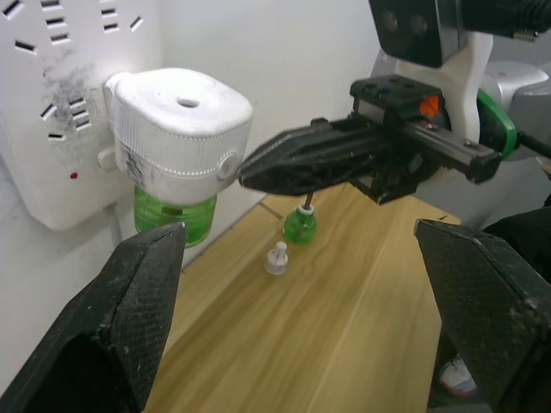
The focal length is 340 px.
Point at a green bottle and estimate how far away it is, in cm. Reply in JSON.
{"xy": [153, 212], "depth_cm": 16.5}
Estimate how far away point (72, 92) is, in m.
0.15
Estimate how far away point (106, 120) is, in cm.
16.7
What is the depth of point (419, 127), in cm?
14.7
